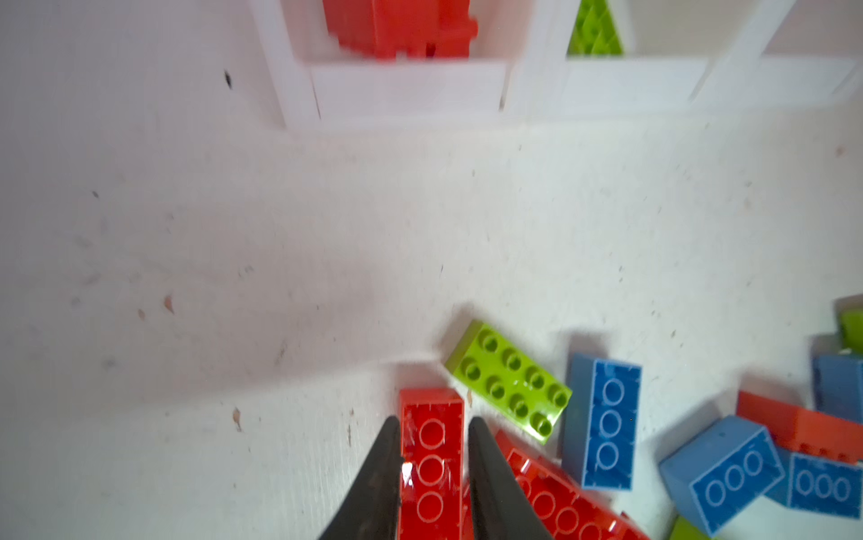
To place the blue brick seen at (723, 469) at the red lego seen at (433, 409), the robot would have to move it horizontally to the left in the image.
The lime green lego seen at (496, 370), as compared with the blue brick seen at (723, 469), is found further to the left in the image.
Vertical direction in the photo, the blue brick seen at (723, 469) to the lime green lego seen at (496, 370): up.
